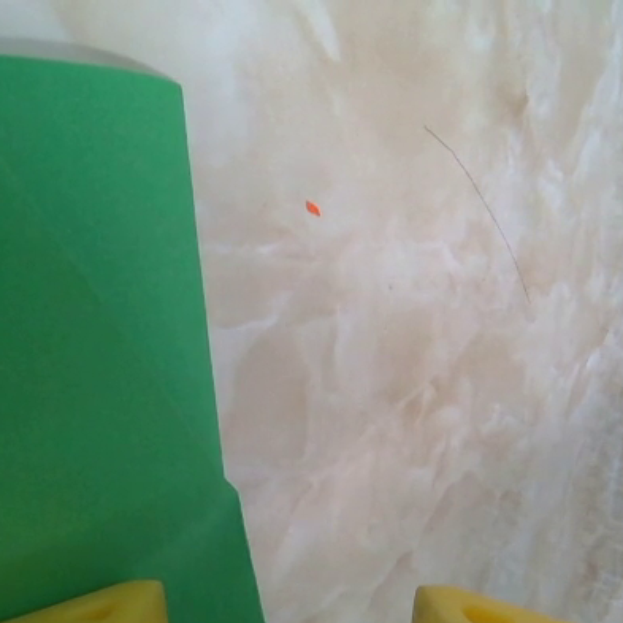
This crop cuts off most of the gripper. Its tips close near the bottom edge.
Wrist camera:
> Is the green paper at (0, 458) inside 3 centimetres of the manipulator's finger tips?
no
